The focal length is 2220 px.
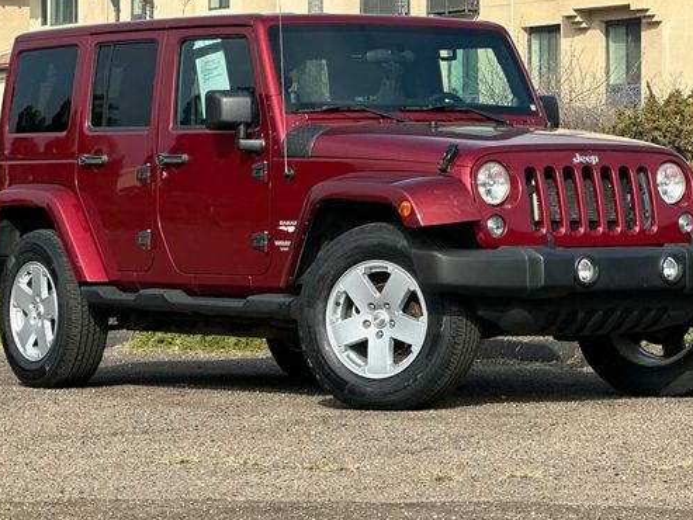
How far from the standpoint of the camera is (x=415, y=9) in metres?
52.1

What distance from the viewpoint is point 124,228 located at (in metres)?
13.0

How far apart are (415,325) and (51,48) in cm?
390

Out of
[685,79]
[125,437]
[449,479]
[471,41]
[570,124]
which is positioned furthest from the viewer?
[685,79]

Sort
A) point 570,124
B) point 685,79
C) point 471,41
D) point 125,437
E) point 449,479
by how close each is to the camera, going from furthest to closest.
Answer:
point 685,79
point 570,124
point 471,41
point 125,437
point 449,479

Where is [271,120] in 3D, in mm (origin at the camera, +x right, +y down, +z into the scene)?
(-405, -760, 12050)

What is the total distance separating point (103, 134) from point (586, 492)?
563 centimetres

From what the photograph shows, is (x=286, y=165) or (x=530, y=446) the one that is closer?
(x=530, y=446)

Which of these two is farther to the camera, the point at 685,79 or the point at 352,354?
the point at 685,79

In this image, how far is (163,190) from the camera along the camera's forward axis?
1265 centimetres

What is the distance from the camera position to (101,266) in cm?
1311

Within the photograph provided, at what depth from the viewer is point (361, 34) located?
41.2 ft

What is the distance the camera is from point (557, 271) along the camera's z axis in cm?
1072

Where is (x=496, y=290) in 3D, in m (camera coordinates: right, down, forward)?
(0.73, 0.15, 10.69)

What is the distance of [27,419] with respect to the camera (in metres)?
11.3

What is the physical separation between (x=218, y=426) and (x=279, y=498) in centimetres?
252

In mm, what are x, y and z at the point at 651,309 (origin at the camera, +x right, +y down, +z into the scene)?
(1563, 256, 11357)

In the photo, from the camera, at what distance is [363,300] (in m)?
11.2

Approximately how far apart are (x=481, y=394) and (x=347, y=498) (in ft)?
14.0

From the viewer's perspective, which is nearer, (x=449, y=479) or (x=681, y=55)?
(x=449, y=479)

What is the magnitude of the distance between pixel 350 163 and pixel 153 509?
3908mm

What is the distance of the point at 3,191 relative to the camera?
13791mm

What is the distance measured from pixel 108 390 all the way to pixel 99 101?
1.73m
